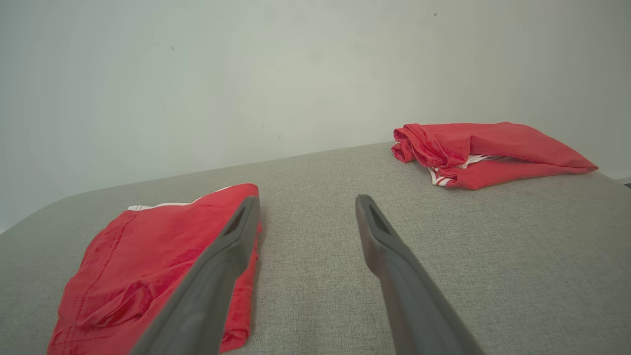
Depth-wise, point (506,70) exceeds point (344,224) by 27.3 cm.
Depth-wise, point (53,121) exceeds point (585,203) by 37.5 cm.
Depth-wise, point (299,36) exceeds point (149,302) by 33.8 cm.
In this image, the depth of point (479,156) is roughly 30.7 cm.
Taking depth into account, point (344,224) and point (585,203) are 25.5 cm apart.
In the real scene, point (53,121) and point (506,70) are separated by 115.8 cm, point to point.
